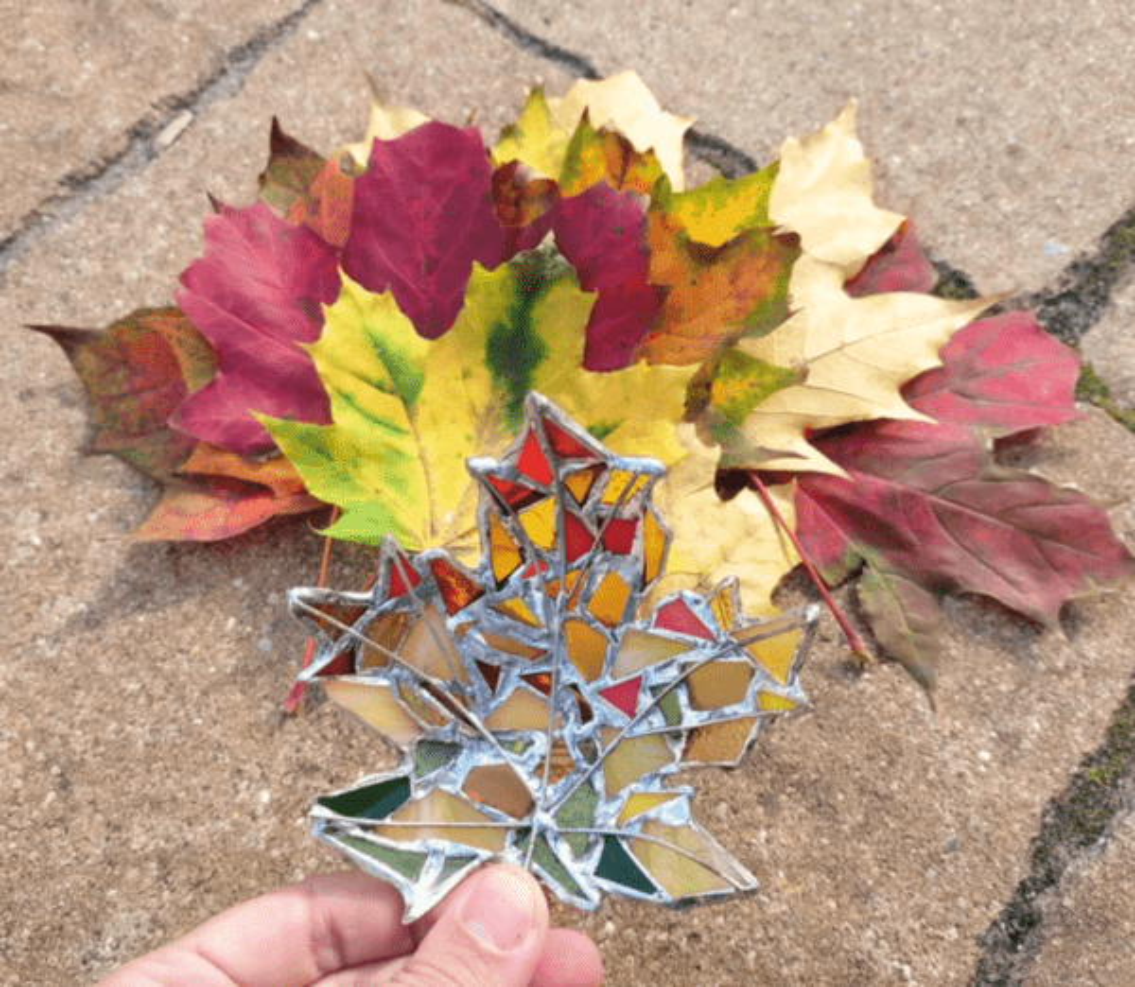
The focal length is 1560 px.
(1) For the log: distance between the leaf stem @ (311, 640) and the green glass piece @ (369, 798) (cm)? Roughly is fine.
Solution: 8 centimetres
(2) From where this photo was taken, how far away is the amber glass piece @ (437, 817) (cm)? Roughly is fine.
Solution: 31 centimetres
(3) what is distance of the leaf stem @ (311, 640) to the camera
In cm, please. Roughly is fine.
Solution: 38 centimetres
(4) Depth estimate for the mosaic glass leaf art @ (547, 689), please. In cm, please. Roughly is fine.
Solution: 33 centimetres
